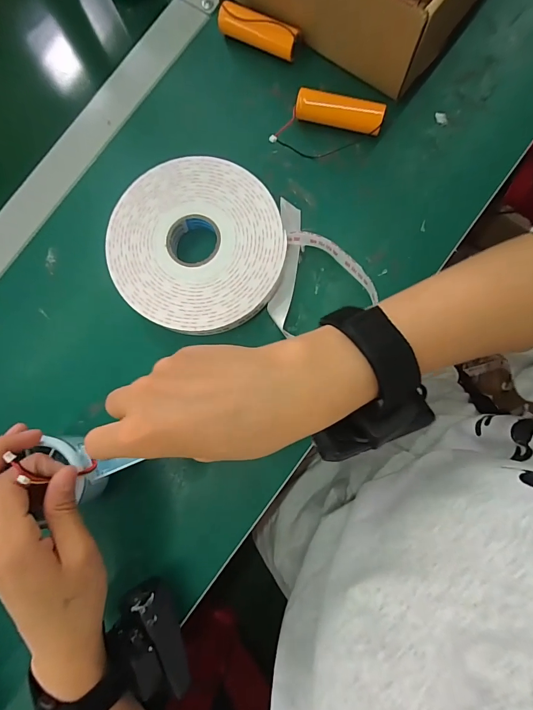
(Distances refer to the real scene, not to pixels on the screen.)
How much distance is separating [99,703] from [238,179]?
0.364 m

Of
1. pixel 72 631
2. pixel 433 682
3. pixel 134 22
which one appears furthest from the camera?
pixel 134 22

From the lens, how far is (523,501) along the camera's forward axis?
170 millimetres

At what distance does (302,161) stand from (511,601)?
0.323 metres

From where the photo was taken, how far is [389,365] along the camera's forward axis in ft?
0.584

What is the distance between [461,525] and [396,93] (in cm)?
33.1

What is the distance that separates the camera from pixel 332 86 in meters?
0.322

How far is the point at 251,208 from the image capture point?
0.293 m

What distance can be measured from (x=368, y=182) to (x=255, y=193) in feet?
0.321

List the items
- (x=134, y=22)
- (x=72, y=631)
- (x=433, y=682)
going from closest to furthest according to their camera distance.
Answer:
(x=433, y=682), (x=72, y=631), (x=134, y=22)

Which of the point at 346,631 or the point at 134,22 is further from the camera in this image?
the point at 134,22

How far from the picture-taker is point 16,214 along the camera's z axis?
33.3cm

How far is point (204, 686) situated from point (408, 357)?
3.148 ft

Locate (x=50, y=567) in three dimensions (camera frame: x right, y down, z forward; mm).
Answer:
(-117, 115, 196)

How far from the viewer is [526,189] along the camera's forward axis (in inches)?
34.92

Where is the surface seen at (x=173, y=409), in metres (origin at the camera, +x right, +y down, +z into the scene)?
(-0.042, 0.025, 0.165)

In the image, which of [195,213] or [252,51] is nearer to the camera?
[195,213]

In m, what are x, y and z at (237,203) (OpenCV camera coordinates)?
(-0.023, -0.121, 0.294)

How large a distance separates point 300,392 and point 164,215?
0.669ft

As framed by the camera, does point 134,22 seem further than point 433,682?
Yes

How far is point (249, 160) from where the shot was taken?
0.320 m

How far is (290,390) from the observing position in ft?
0.566

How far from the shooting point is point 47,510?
0.214 meters
